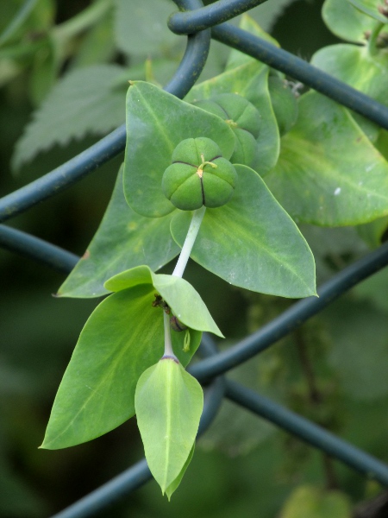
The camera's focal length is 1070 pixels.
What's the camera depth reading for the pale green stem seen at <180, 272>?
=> 180 millimetres
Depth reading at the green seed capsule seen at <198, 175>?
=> 187 millimetres
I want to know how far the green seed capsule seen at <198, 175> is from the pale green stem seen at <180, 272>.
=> 18 millimetres
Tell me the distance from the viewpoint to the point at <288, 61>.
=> 216 millimetres
